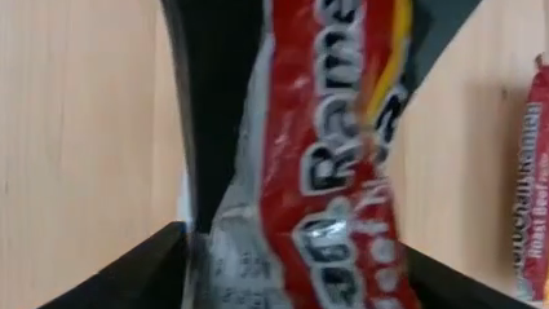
The z-distance from the camera to the spot at (56, 191) is 20.1 cm.
Measured from the camera, the spot at (75, 259) is 20.0 cm away.
The distance from the camera to the spot at (455, 140) is 25.8 cm.
Measured from the camera, the closer of the spot at (8, 292) and the spot at (532, 136) is the spot at (8, 292).
The segment joining the spot at (532, 136) and the spot at (455, 140) has a length of 3.8 cm.
